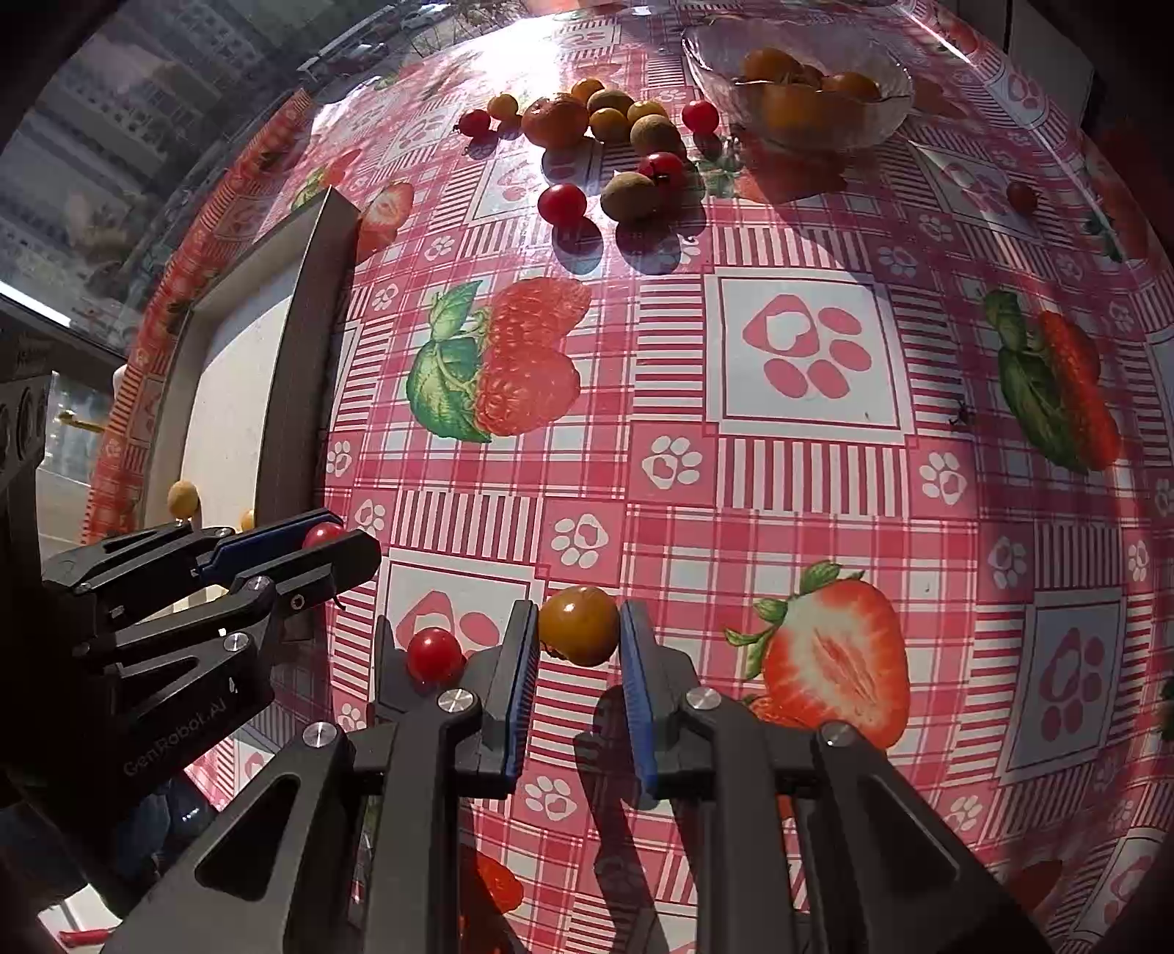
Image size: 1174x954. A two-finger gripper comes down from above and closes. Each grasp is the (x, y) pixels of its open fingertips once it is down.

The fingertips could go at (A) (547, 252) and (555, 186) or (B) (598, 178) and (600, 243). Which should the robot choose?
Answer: A

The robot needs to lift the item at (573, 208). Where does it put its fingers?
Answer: [[531, 244], [595, 185]]

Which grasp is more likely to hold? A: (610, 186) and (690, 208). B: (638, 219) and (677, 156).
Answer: A

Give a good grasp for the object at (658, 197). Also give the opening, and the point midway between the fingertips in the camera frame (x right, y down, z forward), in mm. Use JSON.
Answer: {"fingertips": [[592, 238], [699, 163]], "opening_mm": 70, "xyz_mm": [33, -138, 169]}

